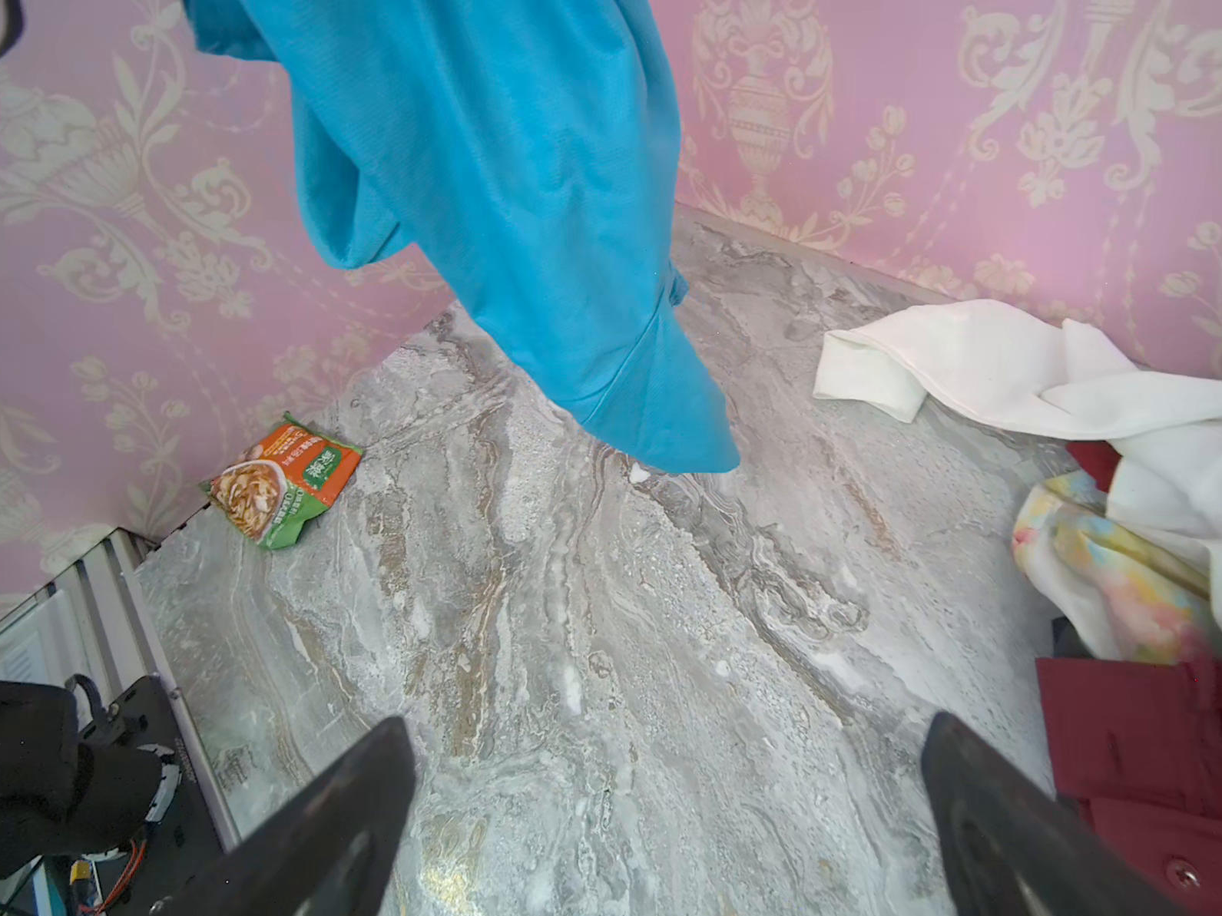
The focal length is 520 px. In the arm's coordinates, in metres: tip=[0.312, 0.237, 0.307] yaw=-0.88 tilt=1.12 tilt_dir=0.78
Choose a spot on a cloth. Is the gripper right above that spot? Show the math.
Cloth: at (487, 129)
Spot straight below the gripper: (743, 828)
Error right in the picture ≈ -0.064 m
Error up in the picture ≈ 0.203 m
Picture right, in the arm's axes = (cos(yaw), sin(yaw)) = (cos(-0.88), sin(-0.88)) = (0.637, -0.771)
Picture up, in the arm's axes = (-sin(yaw), cos(yaw)) = (0.771, 0.637)
Move = error right * picture right + error up * picture up = -0.064 * (0.637, -0.771) + 0.203 * (0.771, 0.637) = (0.116, 0.179) m
Goal = tip + move = (0.312, 0.237) + (0.116, 0.179) = (0.428, 0.416) m
Length of the move = sqrt(0.116^2 + 0.179^2) = 0.213 m
Lined up (within 0.02 m)? 0.213 >= 0.02, so no
